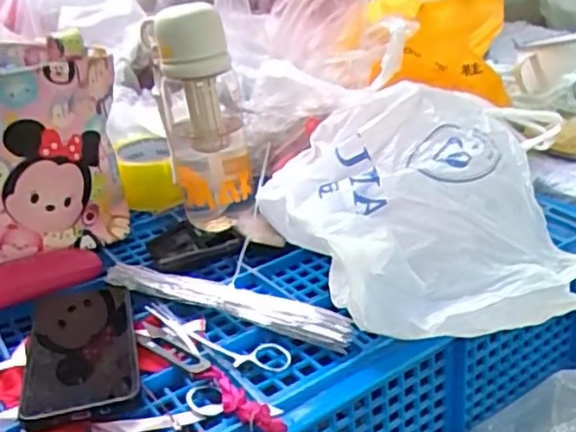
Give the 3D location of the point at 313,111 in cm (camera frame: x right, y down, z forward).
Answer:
(2.6, -10.4, 64.3)

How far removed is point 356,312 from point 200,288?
155mm

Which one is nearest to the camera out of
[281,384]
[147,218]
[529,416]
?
[281,384]

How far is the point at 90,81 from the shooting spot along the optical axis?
60.6cm

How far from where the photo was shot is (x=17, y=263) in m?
0.593

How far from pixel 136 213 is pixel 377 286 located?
1.082 feet

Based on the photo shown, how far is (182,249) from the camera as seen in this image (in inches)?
25.72

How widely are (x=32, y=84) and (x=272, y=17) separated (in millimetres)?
315

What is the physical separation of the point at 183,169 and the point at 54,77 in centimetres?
18.1

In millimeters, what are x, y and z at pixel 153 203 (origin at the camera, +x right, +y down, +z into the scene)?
(-150, -14, 731)

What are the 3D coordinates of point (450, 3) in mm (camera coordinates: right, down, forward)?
(181, -236, 711)

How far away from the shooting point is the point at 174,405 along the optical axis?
0.469 metres

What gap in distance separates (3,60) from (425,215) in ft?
1.426

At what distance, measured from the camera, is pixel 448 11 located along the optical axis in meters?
0.717

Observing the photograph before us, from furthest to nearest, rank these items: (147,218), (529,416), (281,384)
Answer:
1. (147,218)
2. (529,416)
3. (281,384)

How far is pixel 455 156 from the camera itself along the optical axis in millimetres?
518

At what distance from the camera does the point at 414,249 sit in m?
0.526

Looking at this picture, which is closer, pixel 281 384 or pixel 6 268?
pixel 281 384

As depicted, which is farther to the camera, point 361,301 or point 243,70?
point 243,70

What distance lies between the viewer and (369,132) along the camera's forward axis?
56.9 cm

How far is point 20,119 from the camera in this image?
564mm

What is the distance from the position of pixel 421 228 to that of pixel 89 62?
33.7 cm

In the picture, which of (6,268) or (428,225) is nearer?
(428,225)
